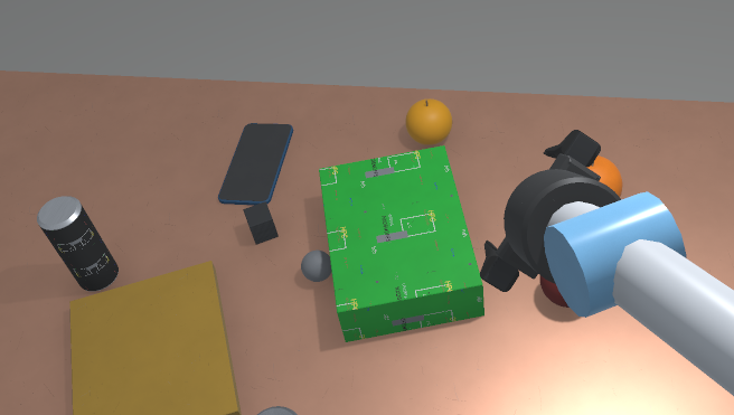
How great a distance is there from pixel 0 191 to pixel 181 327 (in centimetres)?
42.2

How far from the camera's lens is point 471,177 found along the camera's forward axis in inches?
45.06

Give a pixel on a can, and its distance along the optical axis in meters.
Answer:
[77, 243], 1.030 meters

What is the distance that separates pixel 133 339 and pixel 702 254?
0.699m

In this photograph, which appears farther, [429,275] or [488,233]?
[488,233]

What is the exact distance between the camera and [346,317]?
95.9 centimetres

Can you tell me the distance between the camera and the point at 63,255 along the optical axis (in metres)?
1.044

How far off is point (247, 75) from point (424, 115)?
1.486m

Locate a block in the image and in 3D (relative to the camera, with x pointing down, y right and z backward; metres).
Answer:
(261, 223), at (0.020, -0.137, -1.091)

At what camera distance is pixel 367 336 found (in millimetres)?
993

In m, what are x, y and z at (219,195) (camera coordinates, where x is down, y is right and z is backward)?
(-0.017, -0.204, -1.175)

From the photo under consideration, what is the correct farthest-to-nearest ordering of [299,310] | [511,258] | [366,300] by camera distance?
[299,310] → [366,300] → [511,258]

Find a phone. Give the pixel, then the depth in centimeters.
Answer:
(256, 164), 120.4 centimeters

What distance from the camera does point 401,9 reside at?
266.5 cm

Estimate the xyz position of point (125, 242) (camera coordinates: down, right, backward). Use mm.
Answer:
(47, -326, -1152)

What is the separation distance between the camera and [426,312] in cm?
97.3

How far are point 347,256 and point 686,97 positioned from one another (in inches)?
61.69

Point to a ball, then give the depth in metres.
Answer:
(316, 265), 1.034 metres

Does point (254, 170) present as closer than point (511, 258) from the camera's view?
No

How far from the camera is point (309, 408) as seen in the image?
947 mm

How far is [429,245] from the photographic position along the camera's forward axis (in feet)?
3.262
